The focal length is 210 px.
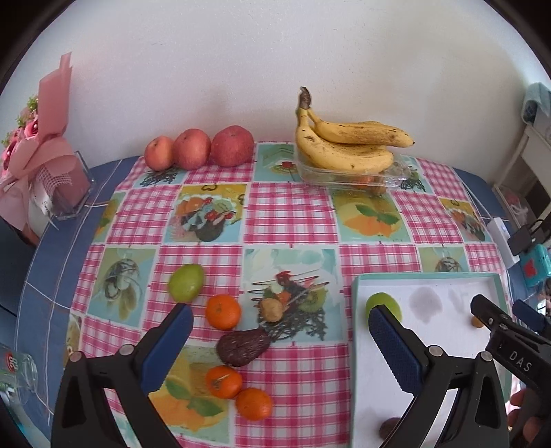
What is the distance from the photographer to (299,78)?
294mm

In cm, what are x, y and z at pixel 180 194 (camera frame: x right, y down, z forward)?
(-16.1, -7.8, 31.3)

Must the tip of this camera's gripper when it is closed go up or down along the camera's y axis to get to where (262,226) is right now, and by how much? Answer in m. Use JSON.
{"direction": "up", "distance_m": 0.056}

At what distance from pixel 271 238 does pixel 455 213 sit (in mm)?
362

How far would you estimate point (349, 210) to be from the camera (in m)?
0.296

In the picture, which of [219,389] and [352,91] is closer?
[219,389]

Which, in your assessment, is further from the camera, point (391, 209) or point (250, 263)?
point (391, 209)

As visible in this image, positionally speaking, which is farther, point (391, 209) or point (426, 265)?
point (391, 209)

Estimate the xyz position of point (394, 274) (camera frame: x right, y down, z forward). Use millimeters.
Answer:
(135, 37, 218)

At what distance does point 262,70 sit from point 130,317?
0.437m

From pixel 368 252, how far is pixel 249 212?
0.557ft

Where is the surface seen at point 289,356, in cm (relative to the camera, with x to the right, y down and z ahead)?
(1.0, 11.8, 19.8)

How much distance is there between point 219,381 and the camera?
0.156 m

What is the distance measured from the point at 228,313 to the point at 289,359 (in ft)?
0.263

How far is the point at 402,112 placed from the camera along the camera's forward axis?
322 mm

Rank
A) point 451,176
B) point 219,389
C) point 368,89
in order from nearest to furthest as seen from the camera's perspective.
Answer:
point 219,389 < point 368,89 < point 451,176

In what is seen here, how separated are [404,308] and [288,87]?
399 millimetres

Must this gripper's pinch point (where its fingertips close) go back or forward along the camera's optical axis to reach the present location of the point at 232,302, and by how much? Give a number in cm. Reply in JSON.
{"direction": "forward", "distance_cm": 7.4}

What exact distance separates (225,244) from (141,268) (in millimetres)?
128

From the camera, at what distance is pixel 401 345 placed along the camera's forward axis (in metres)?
0.071

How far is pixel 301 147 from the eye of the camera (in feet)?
0.881

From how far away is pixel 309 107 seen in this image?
0.264m

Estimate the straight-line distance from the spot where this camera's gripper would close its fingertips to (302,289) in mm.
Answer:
114

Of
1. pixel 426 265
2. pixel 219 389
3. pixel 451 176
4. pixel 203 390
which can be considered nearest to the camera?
pixel 219 389

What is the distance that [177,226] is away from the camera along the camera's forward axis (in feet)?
0.917

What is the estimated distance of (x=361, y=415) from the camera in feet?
0.509

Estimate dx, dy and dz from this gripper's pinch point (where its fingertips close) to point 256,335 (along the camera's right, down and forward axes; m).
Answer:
(-0.022, 0.056, 0.061)
